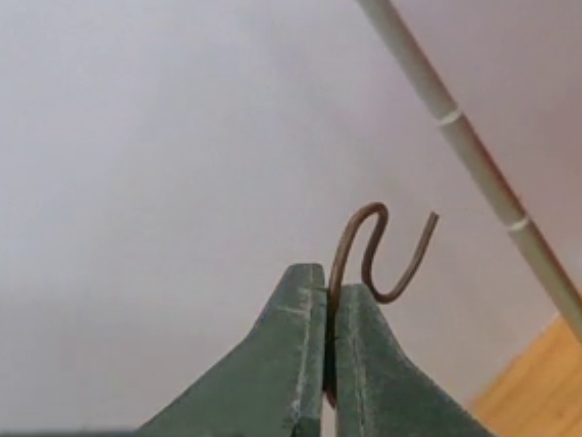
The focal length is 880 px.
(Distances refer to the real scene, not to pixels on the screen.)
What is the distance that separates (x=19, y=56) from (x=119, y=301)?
0.713 feet

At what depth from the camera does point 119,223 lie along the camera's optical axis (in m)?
0.730

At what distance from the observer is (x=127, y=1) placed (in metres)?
0.680

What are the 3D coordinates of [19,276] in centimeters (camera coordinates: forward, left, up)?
(71.0, 21.4, -4.5)

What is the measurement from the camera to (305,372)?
0.100 metres

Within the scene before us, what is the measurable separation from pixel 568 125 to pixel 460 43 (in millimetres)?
163

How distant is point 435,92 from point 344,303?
521 mm

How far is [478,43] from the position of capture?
81.8 centimetres

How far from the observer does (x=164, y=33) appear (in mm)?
698

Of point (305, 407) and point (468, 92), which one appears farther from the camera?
point (468, 92)

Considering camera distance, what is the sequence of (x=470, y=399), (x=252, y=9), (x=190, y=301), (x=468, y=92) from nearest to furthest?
(x=252, y=9) < (x=190, y=301) < (x=468, y=92) < (x=470, y=399)

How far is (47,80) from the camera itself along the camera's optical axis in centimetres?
67.4

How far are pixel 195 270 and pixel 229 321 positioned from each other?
0.062 metres

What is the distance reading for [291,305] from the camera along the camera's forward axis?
127mm

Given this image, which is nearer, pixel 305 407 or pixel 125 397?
pixel 305 407

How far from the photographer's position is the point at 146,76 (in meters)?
0.704

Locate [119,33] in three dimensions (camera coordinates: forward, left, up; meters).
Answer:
(0.685, 0.132, 0.143)

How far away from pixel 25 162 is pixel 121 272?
0.402ft

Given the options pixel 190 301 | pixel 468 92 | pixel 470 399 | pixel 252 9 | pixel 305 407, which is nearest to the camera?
pixel 305 407

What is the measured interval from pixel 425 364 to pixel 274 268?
0.213 metres

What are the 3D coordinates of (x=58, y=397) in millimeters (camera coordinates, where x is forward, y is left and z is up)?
(753, 194, -149)

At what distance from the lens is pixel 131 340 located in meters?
0.765
